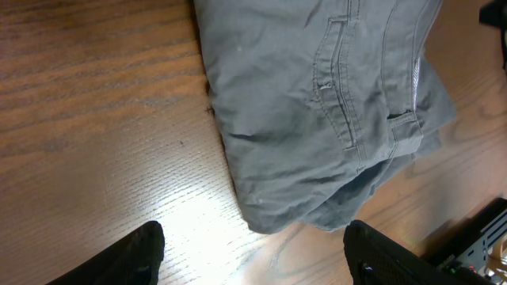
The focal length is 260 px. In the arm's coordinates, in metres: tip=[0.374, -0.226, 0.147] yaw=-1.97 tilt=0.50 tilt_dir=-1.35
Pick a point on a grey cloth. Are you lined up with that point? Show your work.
Grey cloth: at (333, 107)
Spot straight below the gripper: (185, 152)
Error right in the picture ≈ 0.151 m
Error up in the picture ≈ 0.041 m
Picture right, in the arm's axes = (cos(yaw), sin(yaw)) = (cos(-1.97), sin(-1.97)) = (-0.389, -0.921)
Picture up, in the arm's axes = (-sin(yaw), cos(yaw)) = (0.921, -0.389)
Move = error right × picture right + error up × picture up = 0.151 × (-0.389, -0.921) + 0.041 × (0.921, -0.389) = (-0.021, -0.155) m
New position = tip + move = (0.374, -0.226) + (-0.021, -0.155) = (0.353, -0.381) m
Length of the move = √((-0.021)² + (-0.155)²) = 0.156 m
Lined up (within 0.02 m)? 0.156 ≥ 0.02, so no
